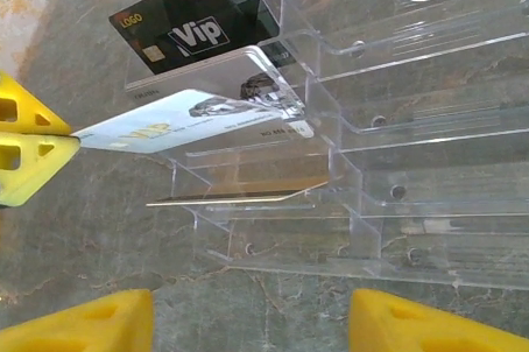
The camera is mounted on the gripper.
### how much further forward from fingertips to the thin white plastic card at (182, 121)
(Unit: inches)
4.1 in

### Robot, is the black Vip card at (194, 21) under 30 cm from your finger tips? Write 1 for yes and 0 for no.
1

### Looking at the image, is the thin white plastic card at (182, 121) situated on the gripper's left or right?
left

